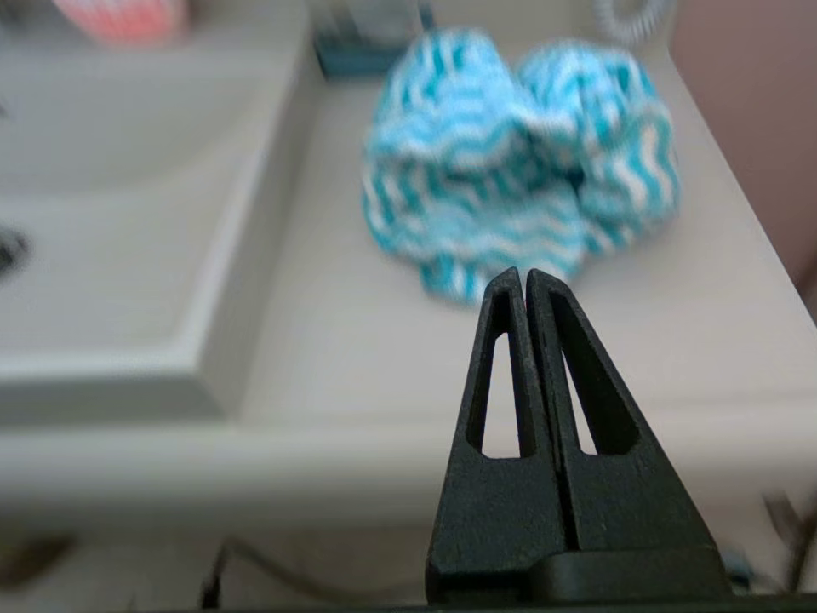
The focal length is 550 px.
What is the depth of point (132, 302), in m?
0.445
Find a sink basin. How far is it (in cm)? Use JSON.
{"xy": [122, 151], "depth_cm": 50.2}
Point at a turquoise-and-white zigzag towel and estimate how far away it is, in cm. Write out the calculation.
Position in the image: (518, 177)
Opposite edges: (365, 167), (675, 167)
Apparent size = 675 - 365 = 310 px
Physical size ≈ 21.0 cm
Distance = focal length · physical size / apparent size = 550 · 21.0 / 310 = 37.3 cm
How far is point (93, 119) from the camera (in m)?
0.487
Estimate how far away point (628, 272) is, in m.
0.408
